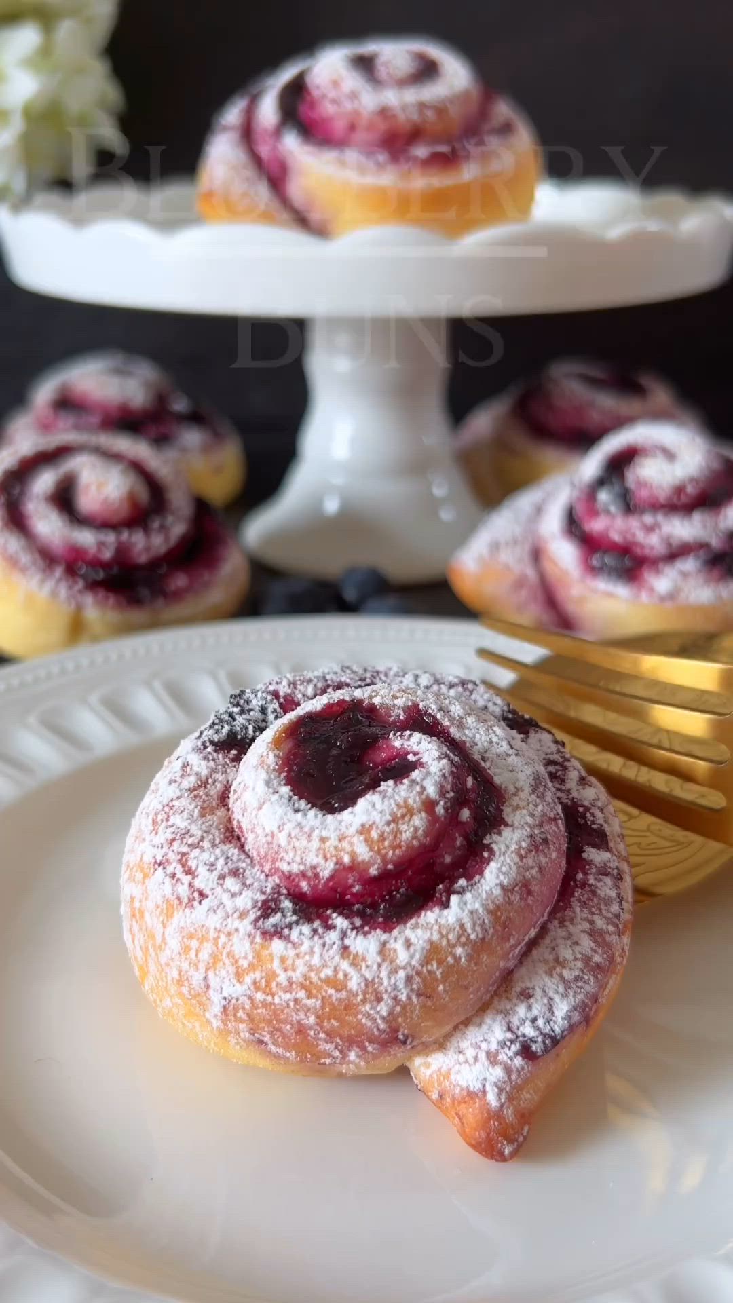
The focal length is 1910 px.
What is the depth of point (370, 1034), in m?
0.283
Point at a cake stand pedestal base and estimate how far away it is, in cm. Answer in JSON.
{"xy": [370, 457], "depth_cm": 53.6}
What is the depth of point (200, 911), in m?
0.289
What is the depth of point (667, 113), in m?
0.637
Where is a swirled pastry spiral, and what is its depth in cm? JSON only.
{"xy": [381, 888], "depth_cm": 28.5}
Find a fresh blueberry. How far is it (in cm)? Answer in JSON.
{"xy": [299, 597], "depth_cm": 46.6}
